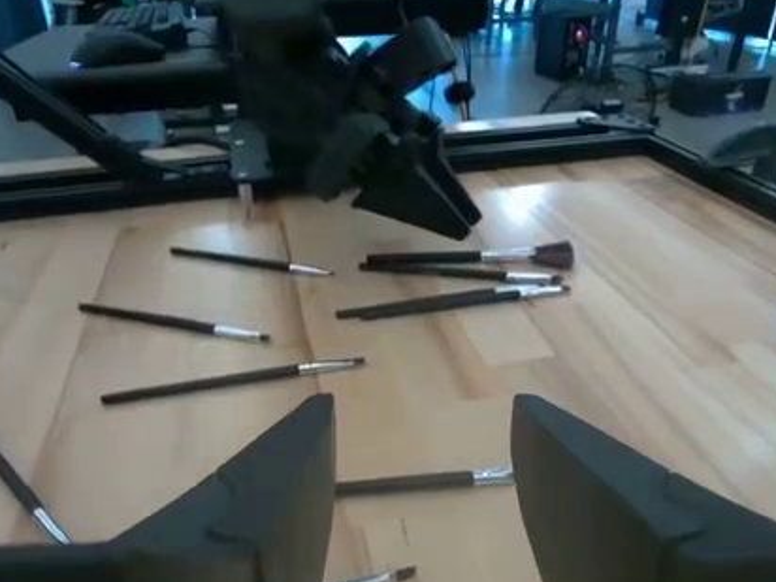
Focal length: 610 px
Query: Can you tell how far the brush handle at [277, 371] is from the camera?
Result: Around 33 cm
Query: which way in the cam pic up or down so the jaws face the silver ferrule at [44, 518]
Result: Down
Query: How far ahead of the fingertips is the silver ferrule at [44, 518], measured along the gripper's pointing direction?
Result: Around 11 cm
Query: How far do I need to slide sideways to line up with the silver ferrule at [44, 518]?
Result: Left: 15 cm
